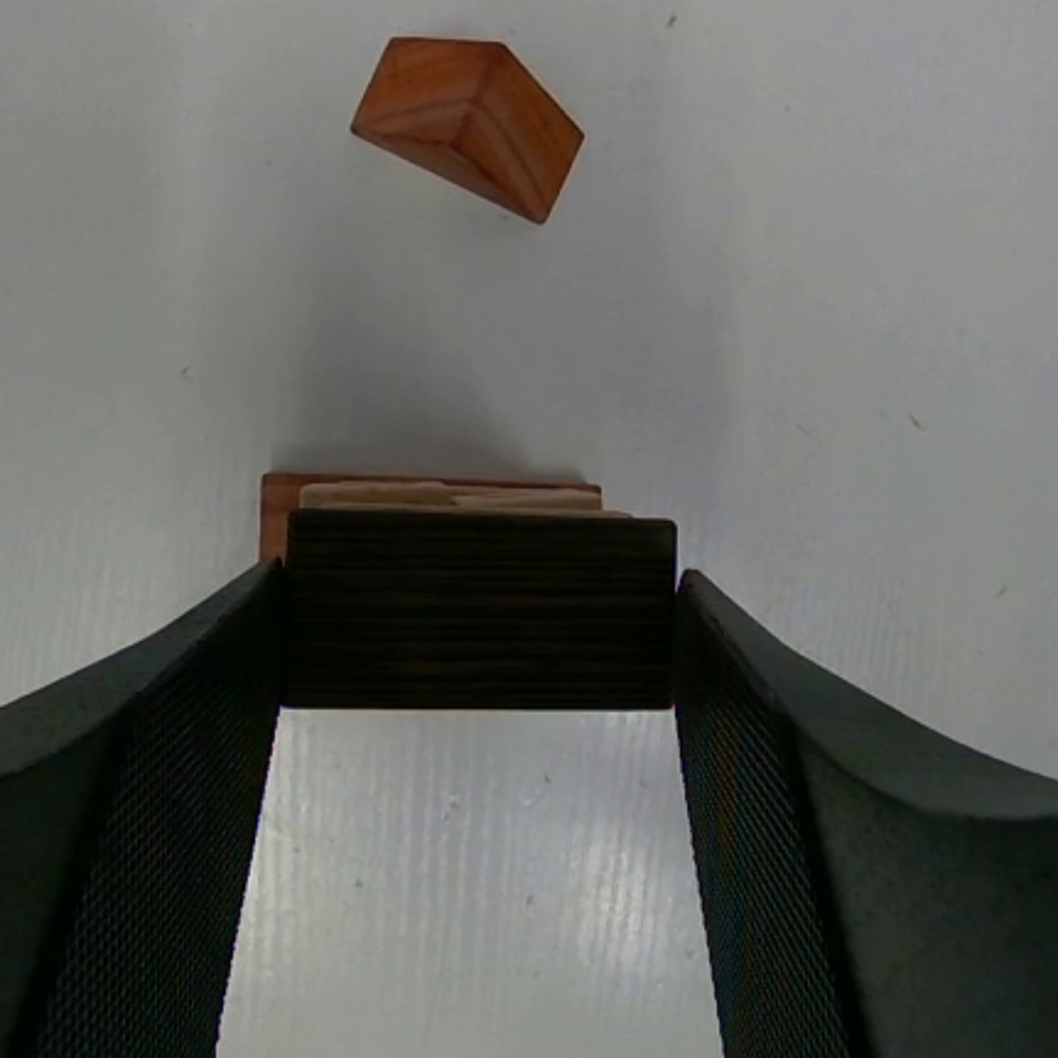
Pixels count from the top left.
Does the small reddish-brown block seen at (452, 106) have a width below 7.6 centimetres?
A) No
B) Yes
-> B
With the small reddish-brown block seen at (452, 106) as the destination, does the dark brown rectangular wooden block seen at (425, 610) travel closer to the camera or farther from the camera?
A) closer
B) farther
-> B
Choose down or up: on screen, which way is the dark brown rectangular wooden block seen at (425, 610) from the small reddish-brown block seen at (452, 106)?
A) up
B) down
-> B
